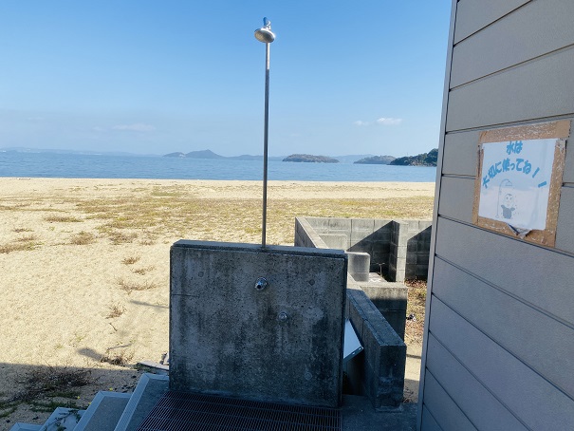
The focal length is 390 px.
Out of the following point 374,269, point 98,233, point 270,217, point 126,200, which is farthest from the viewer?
point 126,200

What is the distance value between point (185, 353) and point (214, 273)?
810 millimetres

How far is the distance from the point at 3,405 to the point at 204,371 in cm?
296

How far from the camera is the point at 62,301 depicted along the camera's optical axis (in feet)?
26.3

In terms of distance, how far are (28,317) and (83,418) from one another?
469 cm

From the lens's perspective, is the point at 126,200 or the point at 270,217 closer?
the point at 270,217

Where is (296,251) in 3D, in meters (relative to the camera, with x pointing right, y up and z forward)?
(0.08, -0.30, 3.27)

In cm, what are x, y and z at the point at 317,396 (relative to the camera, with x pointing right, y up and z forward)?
(27, -160, 342)

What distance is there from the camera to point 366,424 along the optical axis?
3.17m

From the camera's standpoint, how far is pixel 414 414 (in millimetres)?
3301

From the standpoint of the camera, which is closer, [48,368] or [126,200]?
[48,368]

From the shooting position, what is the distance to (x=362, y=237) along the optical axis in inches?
380

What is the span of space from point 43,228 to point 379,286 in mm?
14194

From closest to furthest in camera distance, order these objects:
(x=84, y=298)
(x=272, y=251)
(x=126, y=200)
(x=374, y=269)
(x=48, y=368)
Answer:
(x=272, y=251) → (x=48, y=368) → (x=84, y=298) → (x=374, y=269) → (x=126, y=200)

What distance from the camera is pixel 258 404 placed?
3.44m

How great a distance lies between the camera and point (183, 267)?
343cm

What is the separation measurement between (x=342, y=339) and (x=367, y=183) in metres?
49.7

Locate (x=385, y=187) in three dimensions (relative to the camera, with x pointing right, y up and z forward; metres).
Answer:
(11.40, 3.23, 44.66)

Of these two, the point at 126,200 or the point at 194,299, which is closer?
the point at 194,299

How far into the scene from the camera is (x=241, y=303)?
339 centimetres

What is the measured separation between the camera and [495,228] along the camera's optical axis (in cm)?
203

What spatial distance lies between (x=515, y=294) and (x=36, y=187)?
3721 centimetres

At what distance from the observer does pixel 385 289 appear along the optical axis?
18.7 ft
